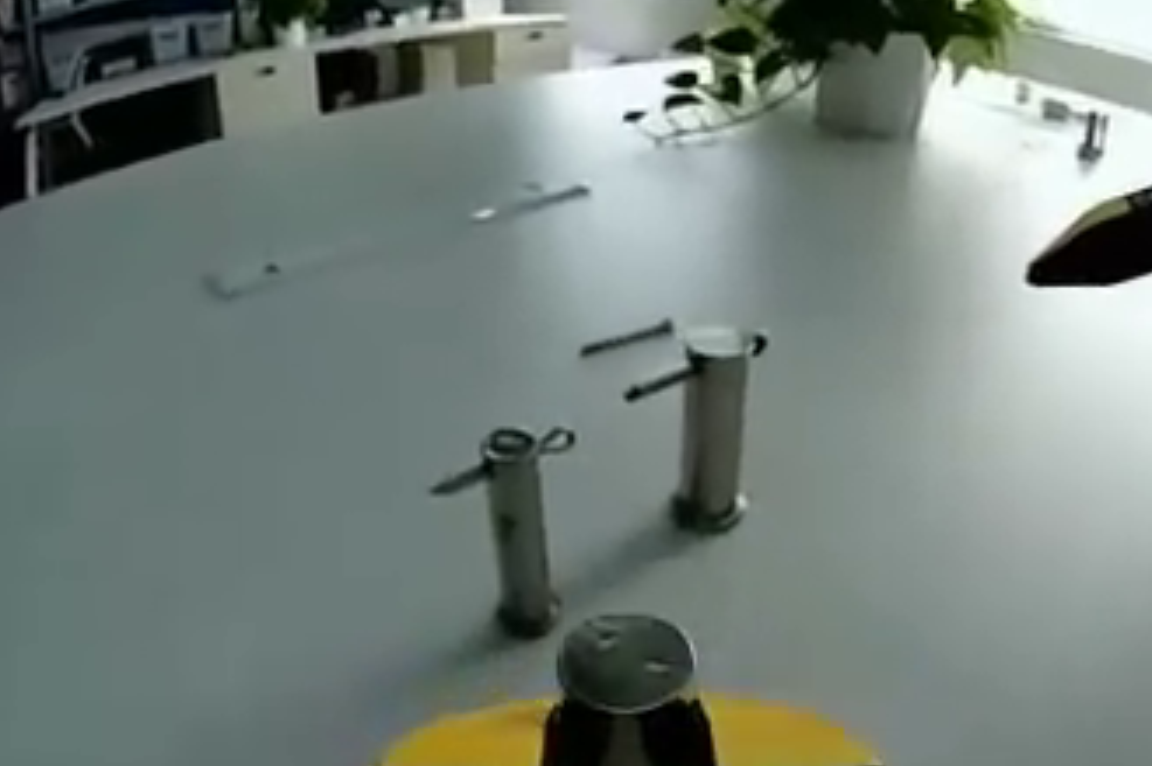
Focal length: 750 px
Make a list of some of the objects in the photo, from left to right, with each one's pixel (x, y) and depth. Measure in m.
clear plastic ruler: [260, 274], 0.439 m
white cabinet: [267, 89], 2.430 m
white cabinet: [519, 54], 3.082 m

